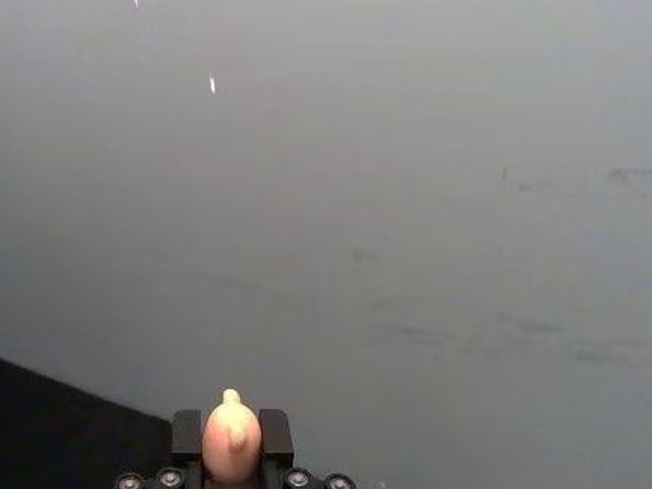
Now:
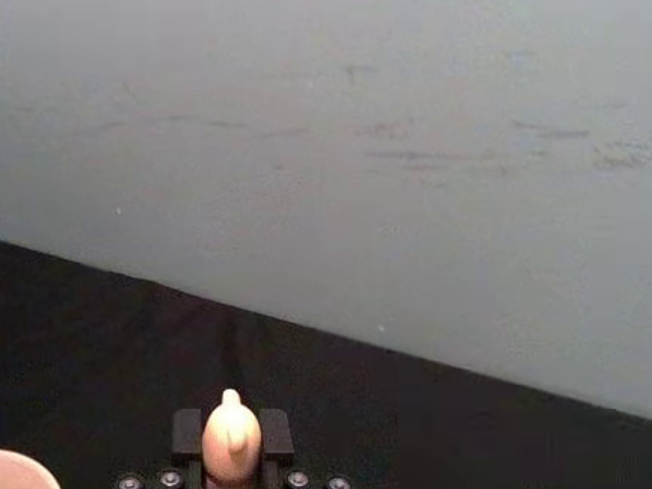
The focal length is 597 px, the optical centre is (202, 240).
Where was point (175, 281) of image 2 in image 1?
hidden
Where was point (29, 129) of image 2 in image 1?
[59, 268]
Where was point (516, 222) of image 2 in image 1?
[504, 398]
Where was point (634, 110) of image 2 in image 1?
[598, 314]
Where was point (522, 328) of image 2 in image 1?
out of view
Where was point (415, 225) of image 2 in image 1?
[413, 392]
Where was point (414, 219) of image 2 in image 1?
[412, 386]
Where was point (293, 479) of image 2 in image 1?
on the gripper
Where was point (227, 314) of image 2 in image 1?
hidden
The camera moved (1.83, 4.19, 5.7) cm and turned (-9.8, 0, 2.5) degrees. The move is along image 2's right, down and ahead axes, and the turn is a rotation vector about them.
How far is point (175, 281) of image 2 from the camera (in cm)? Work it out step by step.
Match in image 1: hidden, so can't triangulate
Depth ≈ 60.8 cm
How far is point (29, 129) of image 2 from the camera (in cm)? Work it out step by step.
Match in image 1: (59, 268)
Lens distortion: small
Without the rotation = (59, 268) rotated by (9.8, 0, -2.5) degrees = (57, 172)
Shift in y = 172 − 129 = 43 px
Pixels from centre = 172 − 240 = -68 px
Depth = (focal length × move down − pixels from centre × move ahead) / shift = (597 × 4.19 − (-68) × 5.7) / 43 = (2501.43 − (-387.6)) / 43 = 2889.03 / 43 = 67.2 cm
